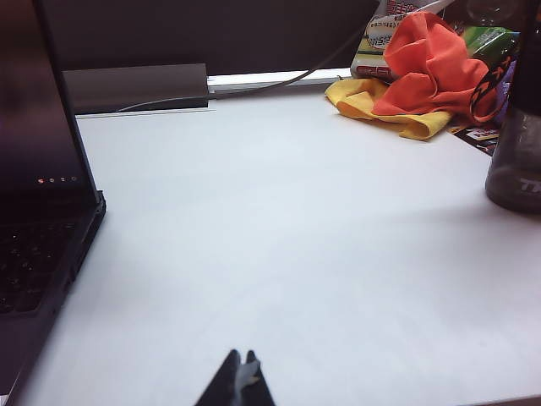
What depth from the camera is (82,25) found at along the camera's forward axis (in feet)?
2.253

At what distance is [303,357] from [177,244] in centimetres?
16.1

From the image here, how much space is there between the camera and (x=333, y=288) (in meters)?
0.298

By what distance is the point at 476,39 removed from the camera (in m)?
0.611

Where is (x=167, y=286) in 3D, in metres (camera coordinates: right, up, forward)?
(-0.085, -0.067, 0.304)

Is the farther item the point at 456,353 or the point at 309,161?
the point at 309,161

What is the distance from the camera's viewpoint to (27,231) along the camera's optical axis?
34.1cm

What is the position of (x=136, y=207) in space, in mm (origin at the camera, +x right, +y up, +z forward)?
(-146, -6, 406)

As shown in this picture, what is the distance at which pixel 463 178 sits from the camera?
442 millimetres

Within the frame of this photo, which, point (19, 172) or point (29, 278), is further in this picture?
point (19, 172)

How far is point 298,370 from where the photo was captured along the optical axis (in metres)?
0.239

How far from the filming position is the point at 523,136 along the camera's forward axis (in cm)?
35.9

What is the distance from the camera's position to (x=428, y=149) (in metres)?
0.512

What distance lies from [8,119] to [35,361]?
0.667 ft

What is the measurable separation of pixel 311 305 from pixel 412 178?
9.15 inches

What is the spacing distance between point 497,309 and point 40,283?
1.091ft

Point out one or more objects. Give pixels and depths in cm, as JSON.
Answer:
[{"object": "dark bottle", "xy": [516, 161], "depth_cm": 37.2}]

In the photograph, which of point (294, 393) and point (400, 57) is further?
point (400, 57)
